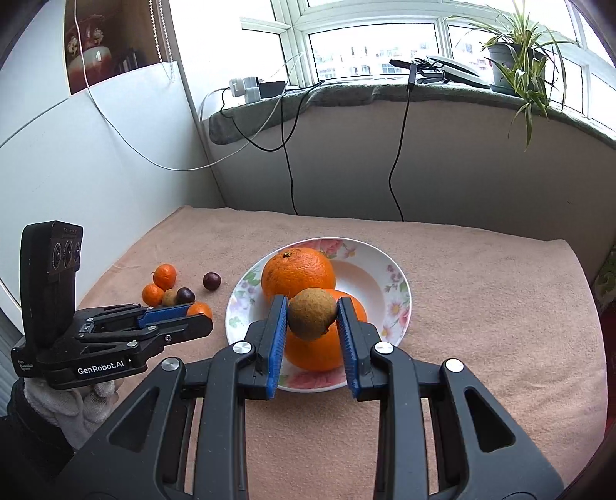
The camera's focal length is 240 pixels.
Prompt: Which of the point at 315,77 and the point at 341,412 is at the greater distance from the camera? Tell me briefly.
Response: The point at 315,77, by depth.

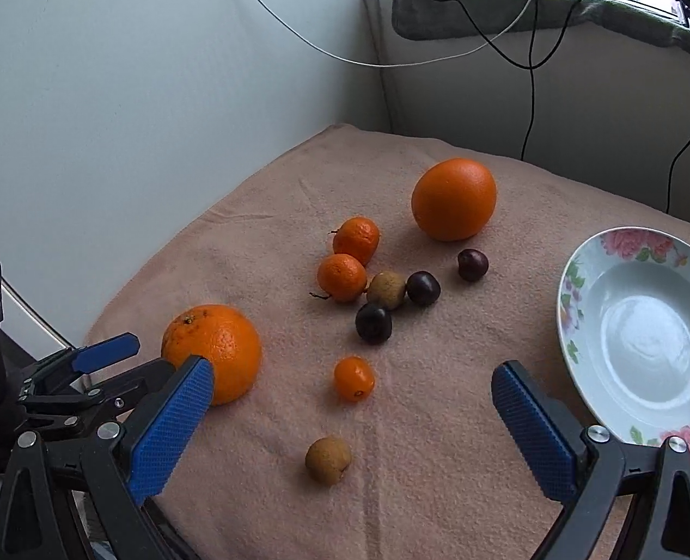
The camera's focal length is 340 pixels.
Prompt: Which of the point at 182,486 and the point at 133,53 is at the greater distance from the camera? Tell me briefly.
Response: The point at 133,53, by depth.

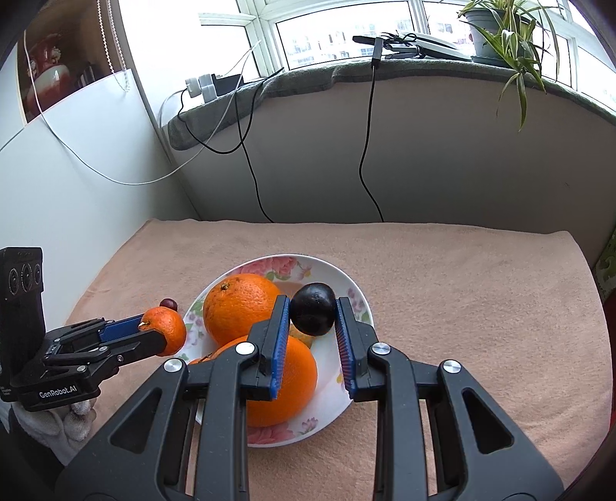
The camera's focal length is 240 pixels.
Prompt: Which of the point at 483,166 and the point at 269,175 is at the greater distance from the camera? Tell me briefly.
Response: The point at 269,175, by depth.

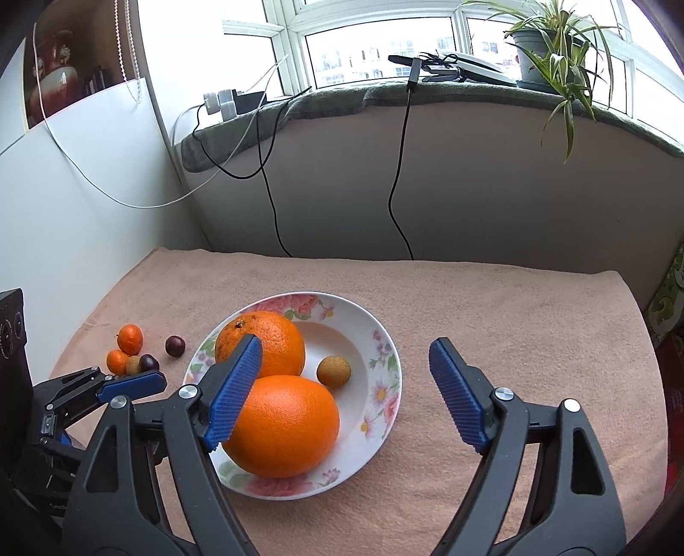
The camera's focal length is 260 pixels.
Prompt: Which of the point at 518,113 and the point at 529,356 is at the greater distance from the camera? Tell me briefly.
Response: The point at 518,113, by depth.

